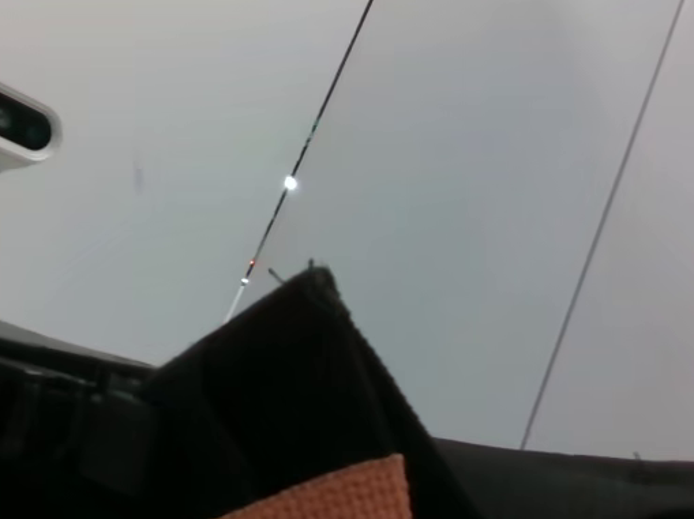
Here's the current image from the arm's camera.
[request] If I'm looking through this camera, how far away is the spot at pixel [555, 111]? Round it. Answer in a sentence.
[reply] It's about 69 centimeters away.
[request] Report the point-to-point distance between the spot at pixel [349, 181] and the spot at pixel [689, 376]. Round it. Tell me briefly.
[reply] Looks like 34 centimeters.
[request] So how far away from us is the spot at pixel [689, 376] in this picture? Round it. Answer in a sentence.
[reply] The spot at pixel [689, 376] sits about 56 centimeters away.
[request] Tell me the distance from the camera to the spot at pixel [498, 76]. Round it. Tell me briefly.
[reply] 72 centimeters or so.
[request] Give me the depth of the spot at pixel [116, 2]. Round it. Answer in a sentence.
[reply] The depth is 76 centimeters.
